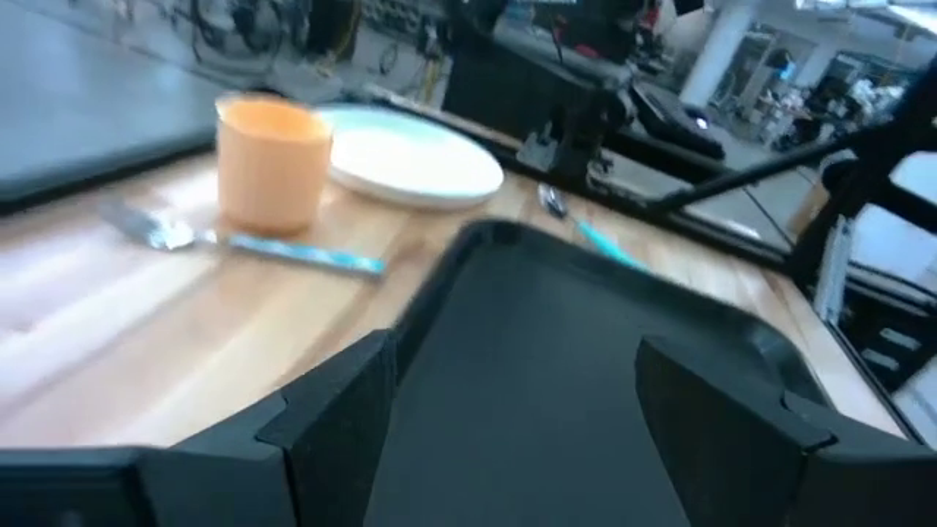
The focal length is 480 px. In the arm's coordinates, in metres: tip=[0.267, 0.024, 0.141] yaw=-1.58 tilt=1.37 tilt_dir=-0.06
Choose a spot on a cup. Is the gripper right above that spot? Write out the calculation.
Cup: at (274, 163)
Where the gripper would land: below the image
Error right in the image ≈ -0.145 m
Error up in the image ≈ 0.271 m
Image right, in the arm's axes = (cos(yaw), sin(yaw)) = (cos(-1.58), sin(-1.58)) = (-0.009, -1.000)
Image up, in the arm's axes = (-sin(yaw), cos(yaw)) = (1.000, -0.009)
Move = error right × image right + error up × image up = -0.145 × (-0.009, -1.000) + 0.271 × (1.000, -0.009) = (0.272, 0.143) m
New position = tip + move = (0.267, 0.024) + (0.272, 0.143) = (0.539, 0.167) m
Length of the move = √(0.272² + 0.143²) = 0.307 m
Lined up (within 0.02 m)? 0.307 ≥ 0.02, so no
